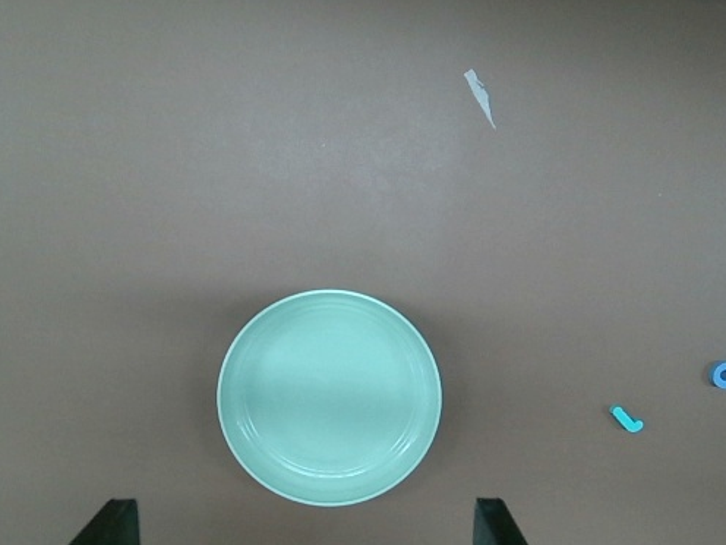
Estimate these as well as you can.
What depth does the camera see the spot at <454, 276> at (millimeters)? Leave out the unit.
517

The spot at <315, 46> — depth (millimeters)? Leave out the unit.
493

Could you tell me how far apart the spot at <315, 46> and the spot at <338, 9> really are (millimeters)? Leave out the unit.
36

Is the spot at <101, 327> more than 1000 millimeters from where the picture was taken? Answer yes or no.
no

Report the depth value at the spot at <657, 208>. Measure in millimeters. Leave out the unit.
518

